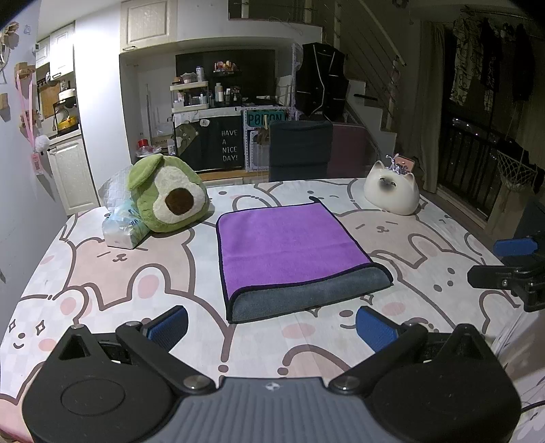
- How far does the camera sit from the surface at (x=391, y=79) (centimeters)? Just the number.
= 190.8
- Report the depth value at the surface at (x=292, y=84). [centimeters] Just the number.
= 184.0
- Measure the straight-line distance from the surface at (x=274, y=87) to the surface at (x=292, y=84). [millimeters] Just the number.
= 425
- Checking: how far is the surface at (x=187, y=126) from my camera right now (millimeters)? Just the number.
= 1962
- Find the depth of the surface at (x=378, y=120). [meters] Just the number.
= 2.154
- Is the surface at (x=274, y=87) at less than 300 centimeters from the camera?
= Yes
